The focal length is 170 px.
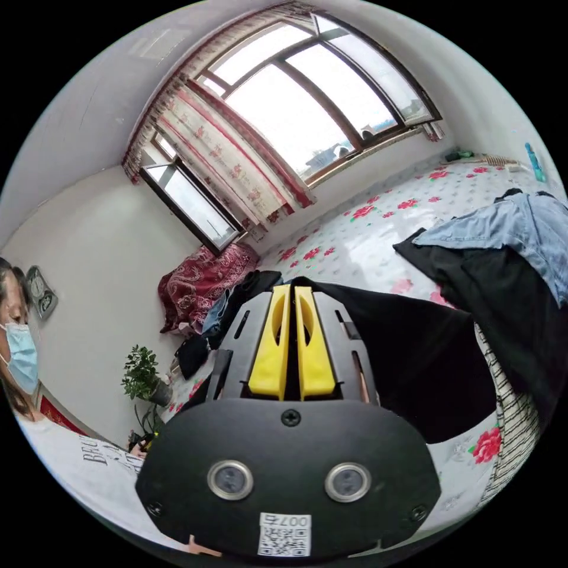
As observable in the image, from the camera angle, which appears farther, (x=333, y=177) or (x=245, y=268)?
(x=245, y=268)

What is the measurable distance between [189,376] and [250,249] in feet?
4.923

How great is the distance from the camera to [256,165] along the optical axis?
1313 millimetres

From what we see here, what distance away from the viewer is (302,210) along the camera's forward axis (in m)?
1.571

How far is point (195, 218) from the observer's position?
1.596 meters

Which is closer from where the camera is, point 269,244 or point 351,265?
point 351,265

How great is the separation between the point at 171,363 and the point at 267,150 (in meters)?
2.193

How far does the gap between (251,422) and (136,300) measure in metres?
1.935

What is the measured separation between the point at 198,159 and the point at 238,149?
43.8cm

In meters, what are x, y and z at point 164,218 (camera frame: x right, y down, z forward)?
(-1.587, -0.948, 1.735)

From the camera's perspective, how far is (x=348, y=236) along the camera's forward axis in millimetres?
1019

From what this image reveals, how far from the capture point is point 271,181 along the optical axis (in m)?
1.388

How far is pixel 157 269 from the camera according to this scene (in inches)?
60.73

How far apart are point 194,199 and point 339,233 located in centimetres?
169.0

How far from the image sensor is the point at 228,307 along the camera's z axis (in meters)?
0.731

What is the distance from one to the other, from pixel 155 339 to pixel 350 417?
1.862 metres

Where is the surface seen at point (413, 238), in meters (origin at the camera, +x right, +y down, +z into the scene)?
(0.561, -0.228, 0.582)

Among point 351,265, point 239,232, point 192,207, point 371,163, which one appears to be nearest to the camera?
point 351,265

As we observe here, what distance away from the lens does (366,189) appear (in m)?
1.328

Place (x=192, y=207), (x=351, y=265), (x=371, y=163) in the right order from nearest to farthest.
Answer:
1. (x=351, y=265)
2. (x=371, y=163)
3. (x=192, y=207)

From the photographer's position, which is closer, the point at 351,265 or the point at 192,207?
the point at 351,265

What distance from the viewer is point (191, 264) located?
60.75 inches

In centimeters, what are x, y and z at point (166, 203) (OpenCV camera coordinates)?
(-124.2, -90.1, 134.2)
